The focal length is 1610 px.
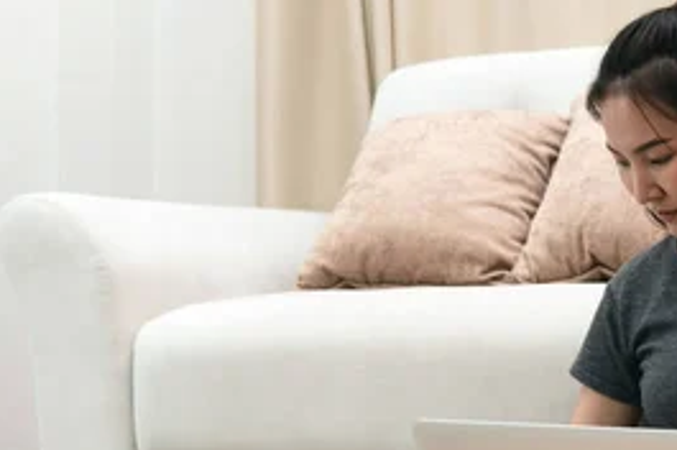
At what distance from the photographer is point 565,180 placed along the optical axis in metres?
2.31

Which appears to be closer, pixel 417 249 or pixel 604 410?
pixel 604 410

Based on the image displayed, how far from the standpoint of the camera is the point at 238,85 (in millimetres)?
3635

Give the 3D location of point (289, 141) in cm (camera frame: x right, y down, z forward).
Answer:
(-10, -18, 344)

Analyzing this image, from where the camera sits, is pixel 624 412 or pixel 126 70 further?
pixel 126 70

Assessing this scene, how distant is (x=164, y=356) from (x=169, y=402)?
63 mm

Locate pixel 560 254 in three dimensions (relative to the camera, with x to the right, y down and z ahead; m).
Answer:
(0.31, 0.04, 2.25)

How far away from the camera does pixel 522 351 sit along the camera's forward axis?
1.89 m

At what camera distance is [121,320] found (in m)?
2.27

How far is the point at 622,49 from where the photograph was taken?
150 centimetres

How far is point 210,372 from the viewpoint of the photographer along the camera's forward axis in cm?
216

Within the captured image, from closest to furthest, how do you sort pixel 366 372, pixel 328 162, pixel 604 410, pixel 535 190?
pixel 604 410 < pixel 366 372 < pixel 535 190 < pixel 328 162

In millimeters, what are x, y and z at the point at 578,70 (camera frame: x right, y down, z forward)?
(397, -257, 2649)

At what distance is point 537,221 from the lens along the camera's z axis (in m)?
2.31

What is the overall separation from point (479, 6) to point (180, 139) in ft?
2.52

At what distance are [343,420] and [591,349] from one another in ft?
1.66

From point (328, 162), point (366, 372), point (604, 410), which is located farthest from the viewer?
point (328, 162)

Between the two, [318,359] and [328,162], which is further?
[328,162]

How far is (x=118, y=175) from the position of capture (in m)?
3.57

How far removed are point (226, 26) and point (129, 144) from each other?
1.12 ft

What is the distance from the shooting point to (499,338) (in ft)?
6.28

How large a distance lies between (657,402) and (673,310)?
0.30 feet
